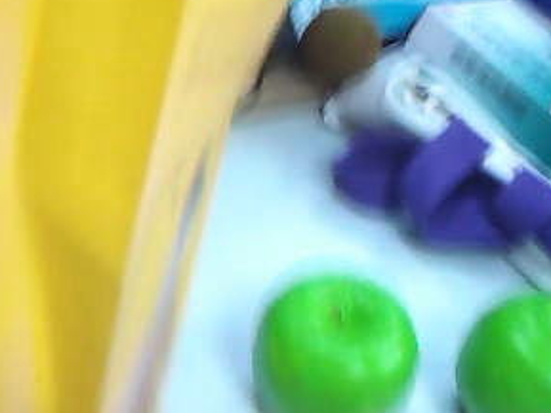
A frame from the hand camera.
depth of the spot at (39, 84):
18.2 cm
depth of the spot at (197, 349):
45.9 cm
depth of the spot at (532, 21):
65.3 cm
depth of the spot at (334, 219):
58.3 cm
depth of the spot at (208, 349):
46.1 cm
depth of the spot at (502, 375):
42.0 cm
